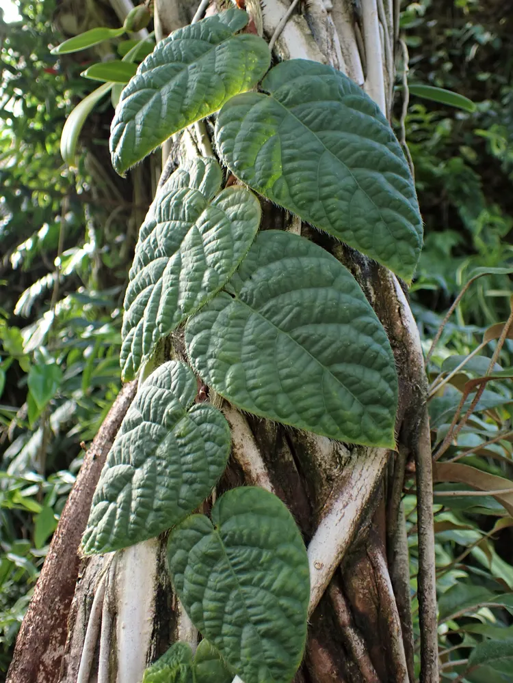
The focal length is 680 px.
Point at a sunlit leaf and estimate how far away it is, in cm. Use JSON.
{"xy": [79, 122], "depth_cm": 42.6}
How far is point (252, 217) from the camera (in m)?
0.29
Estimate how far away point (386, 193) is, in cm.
28.8
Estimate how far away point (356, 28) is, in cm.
34.9
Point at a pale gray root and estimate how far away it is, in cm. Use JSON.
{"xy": [343, 518], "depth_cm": 29.2}
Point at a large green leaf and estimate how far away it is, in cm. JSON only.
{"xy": [184, 254], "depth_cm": 30.3}
